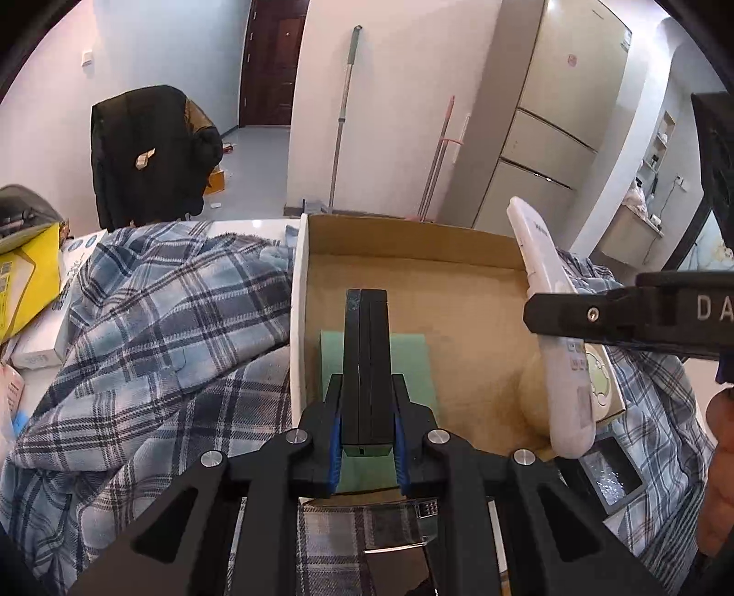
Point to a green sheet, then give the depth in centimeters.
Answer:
(415, 361), 17.5 centimeters

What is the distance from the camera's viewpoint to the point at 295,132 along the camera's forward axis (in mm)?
1260

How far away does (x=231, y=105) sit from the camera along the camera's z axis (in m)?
2.707

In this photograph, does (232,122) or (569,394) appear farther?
(232,122)

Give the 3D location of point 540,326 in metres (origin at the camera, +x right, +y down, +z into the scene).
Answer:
(0.077, 0.008, 0.108)

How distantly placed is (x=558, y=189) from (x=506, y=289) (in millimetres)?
1256

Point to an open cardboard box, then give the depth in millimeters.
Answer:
(297, 298), 149 millimeters

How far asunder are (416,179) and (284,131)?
8.792 ft

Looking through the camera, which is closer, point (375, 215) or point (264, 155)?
point (375, 215)

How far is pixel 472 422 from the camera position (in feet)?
0.535

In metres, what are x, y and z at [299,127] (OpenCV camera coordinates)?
(-0.355, -0.964, 1.241)

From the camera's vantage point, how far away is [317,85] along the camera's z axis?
107.3cm

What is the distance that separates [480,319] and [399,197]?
153.1 centimetres

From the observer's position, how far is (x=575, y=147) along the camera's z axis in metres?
0.864

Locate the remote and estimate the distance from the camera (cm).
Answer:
[545,265], 12.1 cm

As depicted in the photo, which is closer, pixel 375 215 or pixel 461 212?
pixel 461 212

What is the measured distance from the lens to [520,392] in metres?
0.178

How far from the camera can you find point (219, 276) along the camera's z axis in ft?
0.600

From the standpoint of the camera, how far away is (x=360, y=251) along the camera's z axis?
0.746 ft

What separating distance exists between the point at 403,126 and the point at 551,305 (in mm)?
1512

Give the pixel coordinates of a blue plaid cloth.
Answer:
[160,311]

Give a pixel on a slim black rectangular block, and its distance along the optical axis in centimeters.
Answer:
[367,348], 10.8 centimeters
